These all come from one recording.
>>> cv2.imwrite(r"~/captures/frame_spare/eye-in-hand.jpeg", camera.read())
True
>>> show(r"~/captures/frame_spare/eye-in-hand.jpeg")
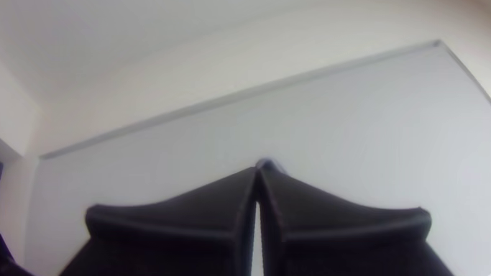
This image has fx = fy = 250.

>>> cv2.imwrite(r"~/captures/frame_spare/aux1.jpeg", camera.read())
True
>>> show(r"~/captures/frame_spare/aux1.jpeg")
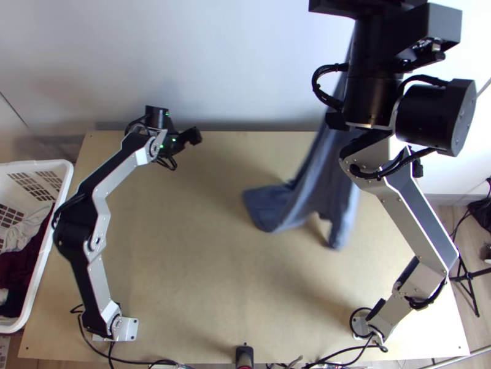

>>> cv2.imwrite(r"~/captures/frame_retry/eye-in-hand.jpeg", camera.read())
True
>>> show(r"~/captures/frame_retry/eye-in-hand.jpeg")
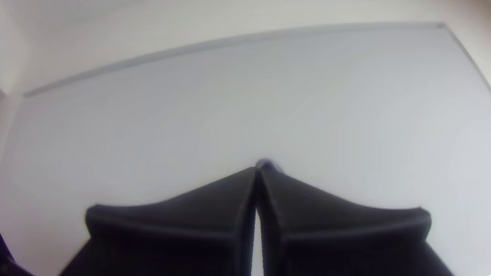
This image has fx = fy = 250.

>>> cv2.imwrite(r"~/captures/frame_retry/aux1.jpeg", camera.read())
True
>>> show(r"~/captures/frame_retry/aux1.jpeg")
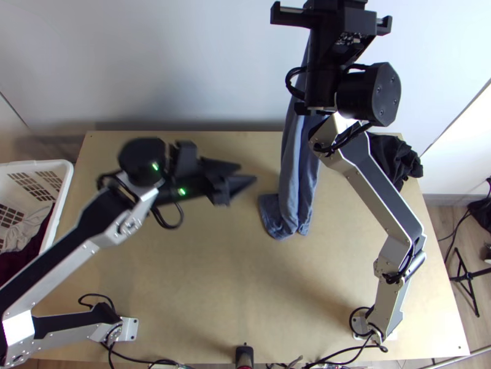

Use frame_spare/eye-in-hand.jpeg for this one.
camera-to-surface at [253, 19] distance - 95.1 centimetres
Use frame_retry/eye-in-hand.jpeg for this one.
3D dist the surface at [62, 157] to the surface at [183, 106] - 42.7 centimetres
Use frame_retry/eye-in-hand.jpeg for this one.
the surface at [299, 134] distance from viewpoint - 54.1 centimetres
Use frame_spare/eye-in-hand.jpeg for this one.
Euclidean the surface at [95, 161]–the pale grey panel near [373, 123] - 92.5 centimetres
